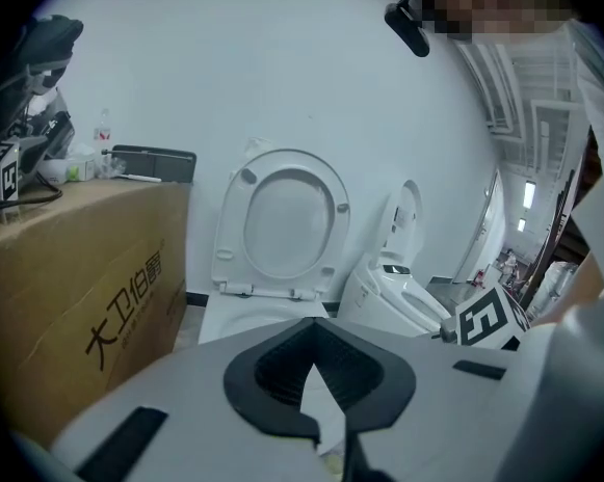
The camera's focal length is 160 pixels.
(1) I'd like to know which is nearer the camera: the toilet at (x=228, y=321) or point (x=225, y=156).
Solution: The toilet at (x=228, y=321)
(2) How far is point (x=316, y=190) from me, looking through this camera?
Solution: 41.8cm
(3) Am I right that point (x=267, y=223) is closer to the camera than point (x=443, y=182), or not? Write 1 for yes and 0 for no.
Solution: 1
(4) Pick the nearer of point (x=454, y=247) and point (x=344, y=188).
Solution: Point (x=344, y=188)
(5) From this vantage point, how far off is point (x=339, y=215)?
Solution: 44.7cm
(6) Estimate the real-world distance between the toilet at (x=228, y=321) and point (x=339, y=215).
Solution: 41.7cm
